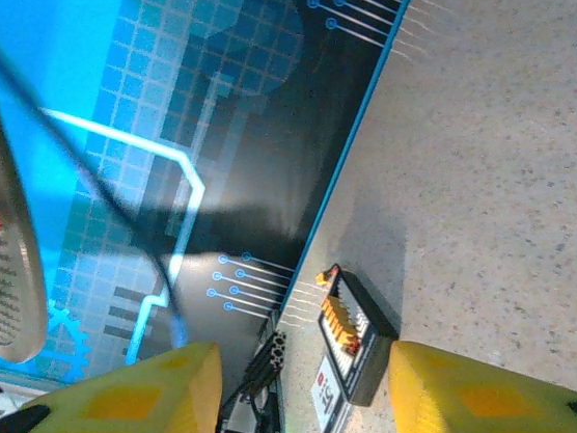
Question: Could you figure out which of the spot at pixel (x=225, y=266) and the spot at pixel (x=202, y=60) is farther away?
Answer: The spot at pixel (x=225, y=266)

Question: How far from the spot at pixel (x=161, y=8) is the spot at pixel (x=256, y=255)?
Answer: Approximately 44.0 cm

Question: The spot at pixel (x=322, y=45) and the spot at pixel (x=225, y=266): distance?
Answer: Approximately 42.3 cm

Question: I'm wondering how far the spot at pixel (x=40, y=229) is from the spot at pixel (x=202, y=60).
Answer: Approximately 40.8 cm

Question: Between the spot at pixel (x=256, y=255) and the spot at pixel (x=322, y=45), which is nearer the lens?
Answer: The spot at pixel (x=322, y=45)

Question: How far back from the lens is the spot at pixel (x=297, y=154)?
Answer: Approximately 70.8 cm

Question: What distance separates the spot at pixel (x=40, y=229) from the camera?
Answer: Approximately 71.6 cm

